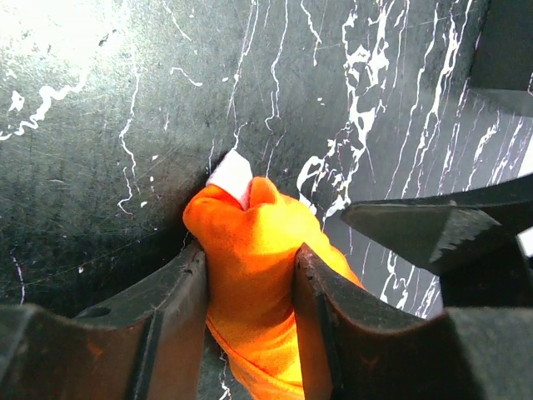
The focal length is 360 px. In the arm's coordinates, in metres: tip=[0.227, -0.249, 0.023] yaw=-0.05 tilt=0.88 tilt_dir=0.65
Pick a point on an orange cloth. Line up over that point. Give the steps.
Orange cloth: at (252, 239)
Spot straight below the gripper: (227, 235)
Error right in the image ≈ -0.019 m, ignoring height (the point only appears right of the landing spot because of the viewpoint)
Error up in the image ≈ 0.018 m
Image right, in the arm's axes = (cos(yaw), sin(yaw)) = (cos(-0.05), sin(-0.05)) = (0.999, -0.050)
Image up, in the arm's axes = (-sin(yaw), cos(yaw)) = (0.050, 0.999)
Move = error right × image right + error up × image up = -0.019 × (0.999, -0.050) + 0.018 × (0.050, 0.999) = (-0.018, 0.019) m
New position = tip + move = (0.227, -0.249) + (-0.018, 0.019) = (0.209, -0.230) m
Distance to move = √((-0.018)² + 0.019²) = 0.026 m
Lined up before the move (within 0.02 m)? 0.026 ≥ 0.02, so no
